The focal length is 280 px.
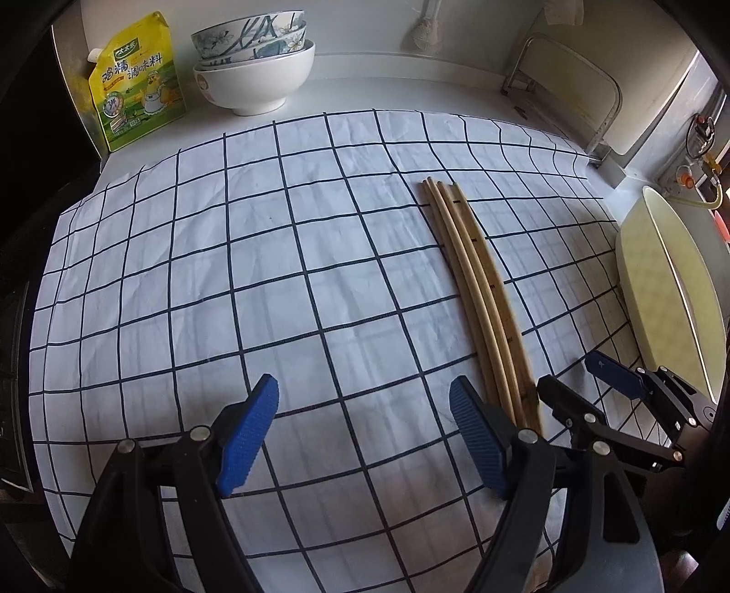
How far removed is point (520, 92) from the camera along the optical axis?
35.0 centimetres

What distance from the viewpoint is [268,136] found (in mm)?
202

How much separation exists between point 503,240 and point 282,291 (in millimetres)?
170

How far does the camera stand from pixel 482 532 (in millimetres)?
113

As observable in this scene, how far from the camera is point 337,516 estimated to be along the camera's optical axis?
0.12 meters

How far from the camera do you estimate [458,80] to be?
34.3cm

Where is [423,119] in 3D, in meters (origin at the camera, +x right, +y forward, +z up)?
(0.058, 0.226, 0.183)

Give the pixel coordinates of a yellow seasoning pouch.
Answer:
[137,82]

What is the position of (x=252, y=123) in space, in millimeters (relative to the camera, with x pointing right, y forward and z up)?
(-122, 239, 199)

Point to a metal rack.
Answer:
(618,96)

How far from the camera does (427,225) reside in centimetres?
19.4

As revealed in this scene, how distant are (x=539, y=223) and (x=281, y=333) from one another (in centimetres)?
23.9

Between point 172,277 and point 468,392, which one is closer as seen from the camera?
point 468,392

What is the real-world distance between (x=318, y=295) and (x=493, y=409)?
114mm

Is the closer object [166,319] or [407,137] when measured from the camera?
[166,319]

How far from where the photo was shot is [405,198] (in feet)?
0.67

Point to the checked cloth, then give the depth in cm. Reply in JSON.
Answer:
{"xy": [228, 274], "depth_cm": 16.2}

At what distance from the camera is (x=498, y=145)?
248mm

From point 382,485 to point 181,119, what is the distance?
0.43 m

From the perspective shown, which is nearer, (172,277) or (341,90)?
(172,277)
